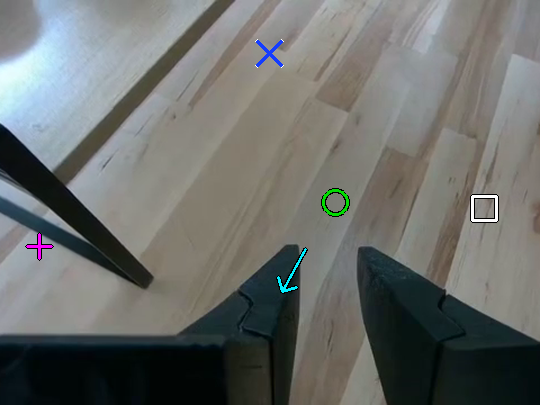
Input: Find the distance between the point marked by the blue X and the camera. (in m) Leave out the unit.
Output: 0.395
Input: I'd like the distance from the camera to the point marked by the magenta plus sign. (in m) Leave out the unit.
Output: 0.290
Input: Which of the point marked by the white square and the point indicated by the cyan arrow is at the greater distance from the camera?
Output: point marked by the white square
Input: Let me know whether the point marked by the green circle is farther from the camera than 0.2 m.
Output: Yes
